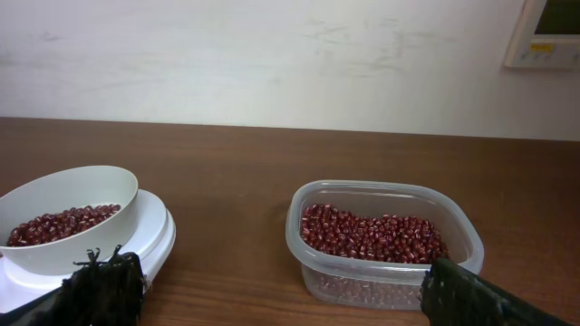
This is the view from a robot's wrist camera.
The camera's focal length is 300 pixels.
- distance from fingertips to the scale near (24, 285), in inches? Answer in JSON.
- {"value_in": 10.8}
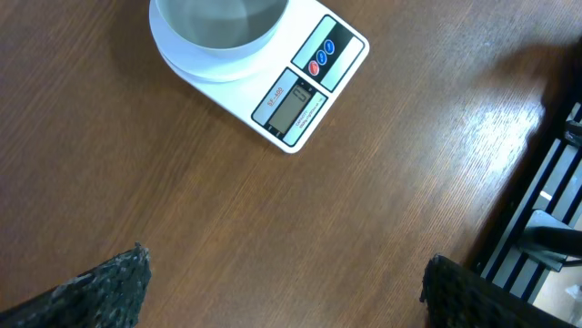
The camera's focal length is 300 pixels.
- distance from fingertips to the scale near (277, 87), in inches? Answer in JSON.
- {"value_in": 9.7}
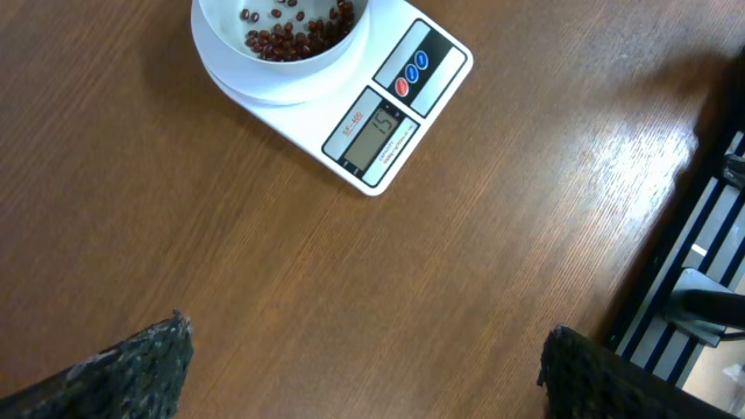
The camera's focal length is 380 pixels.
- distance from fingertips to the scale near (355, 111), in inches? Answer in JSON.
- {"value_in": 9.7}
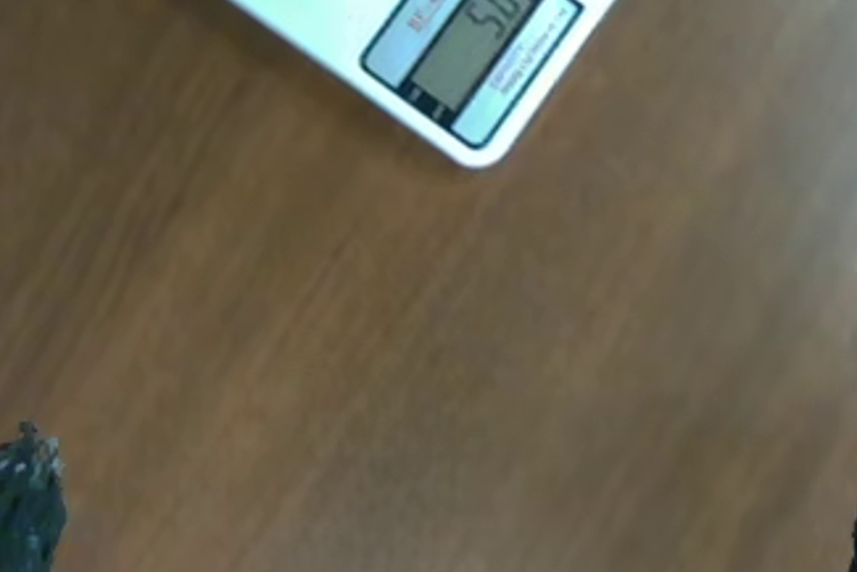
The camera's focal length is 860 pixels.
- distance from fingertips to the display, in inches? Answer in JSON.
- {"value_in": 9.6}
